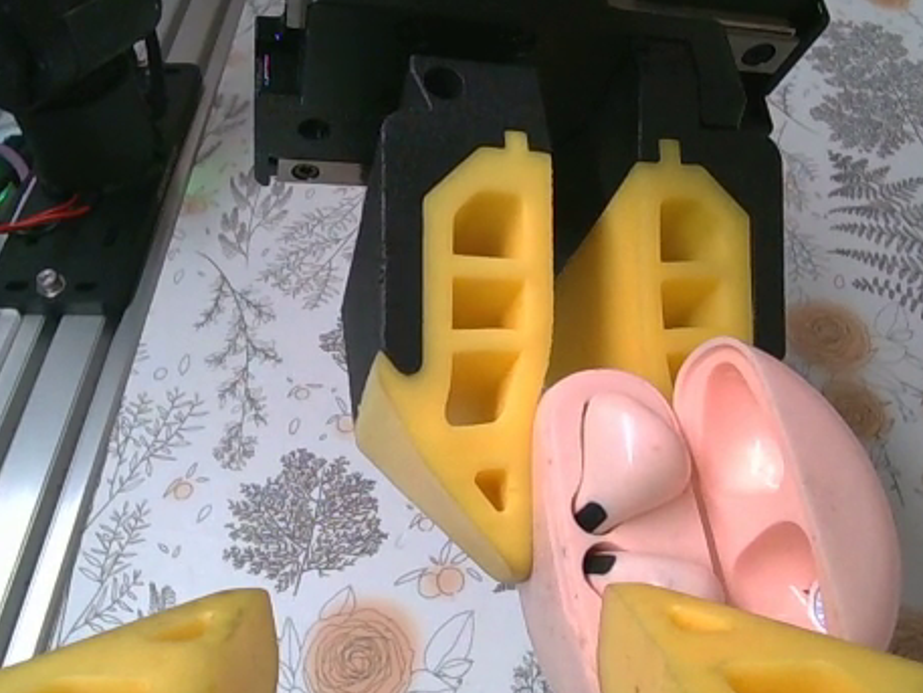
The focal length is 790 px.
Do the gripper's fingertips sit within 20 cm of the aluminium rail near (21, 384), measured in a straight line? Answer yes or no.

No

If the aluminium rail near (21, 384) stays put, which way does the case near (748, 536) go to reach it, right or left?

Left

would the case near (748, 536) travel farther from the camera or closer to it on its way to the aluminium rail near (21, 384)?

Farther

